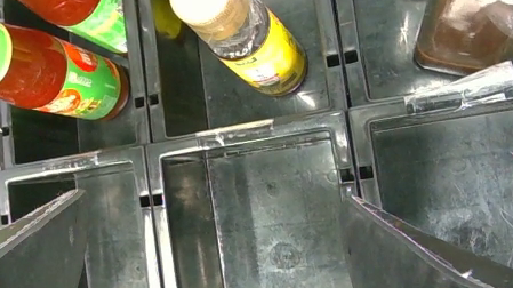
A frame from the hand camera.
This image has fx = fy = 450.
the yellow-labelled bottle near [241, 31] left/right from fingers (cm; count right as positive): 1.5
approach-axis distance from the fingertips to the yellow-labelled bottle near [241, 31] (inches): 3.9
